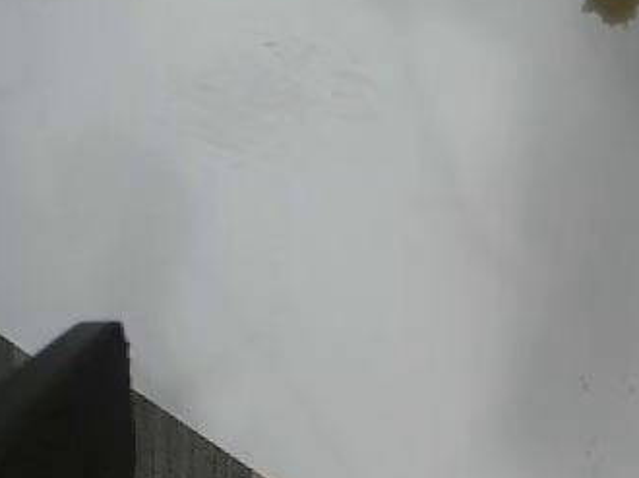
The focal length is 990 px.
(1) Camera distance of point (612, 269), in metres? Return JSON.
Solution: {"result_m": 0.340}
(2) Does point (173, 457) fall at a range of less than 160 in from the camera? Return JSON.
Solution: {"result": true}
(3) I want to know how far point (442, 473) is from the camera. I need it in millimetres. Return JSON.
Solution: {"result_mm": 408}
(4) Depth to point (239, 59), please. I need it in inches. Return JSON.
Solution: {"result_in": 17.5}
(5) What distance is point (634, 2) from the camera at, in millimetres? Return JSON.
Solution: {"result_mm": 310}
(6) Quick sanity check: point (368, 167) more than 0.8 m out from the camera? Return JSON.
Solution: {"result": false}
